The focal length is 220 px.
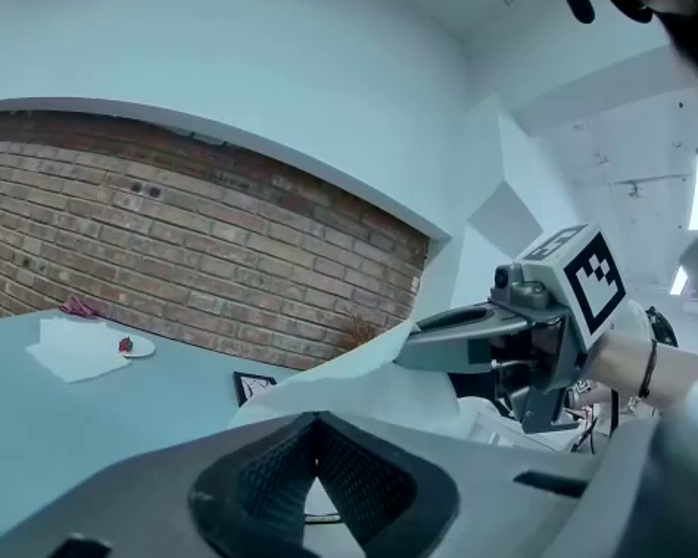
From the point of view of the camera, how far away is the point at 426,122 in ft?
2.872

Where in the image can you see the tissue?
(339,380)

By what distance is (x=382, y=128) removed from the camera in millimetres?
765

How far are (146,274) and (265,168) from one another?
53.2 cm

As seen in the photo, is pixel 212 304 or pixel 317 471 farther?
pixel 212 304

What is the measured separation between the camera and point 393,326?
92.4cm

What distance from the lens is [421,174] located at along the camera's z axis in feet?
2.753

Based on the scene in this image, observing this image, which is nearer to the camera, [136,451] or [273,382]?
[136,451]

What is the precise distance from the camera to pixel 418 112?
2.829 ft

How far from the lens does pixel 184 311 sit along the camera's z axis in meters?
0.572

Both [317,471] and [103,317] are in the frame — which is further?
[103,317]

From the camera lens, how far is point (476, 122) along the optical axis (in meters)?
0.920

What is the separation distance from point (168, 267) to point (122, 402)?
474mm

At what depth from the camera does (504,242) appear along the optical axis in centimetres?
94.7

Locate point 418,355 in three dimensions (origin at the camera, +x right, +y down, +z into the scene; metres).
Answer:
(0.053, 0.055, 0.158)

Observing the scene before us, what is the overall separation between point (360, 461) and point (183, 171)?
0.860m

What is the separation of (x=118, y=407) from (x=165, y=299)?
443mm

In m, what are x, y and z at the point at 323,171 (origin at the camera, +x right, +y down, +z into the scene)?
(-0.077, -0.356, 0.702)
